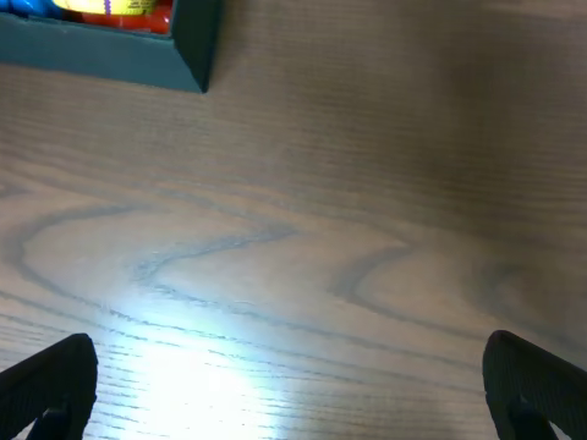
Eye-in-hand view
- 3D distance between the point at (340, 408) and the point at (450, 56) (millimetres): 258
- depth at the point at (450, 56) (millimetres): 283
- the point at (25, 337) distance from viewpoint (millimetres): 271
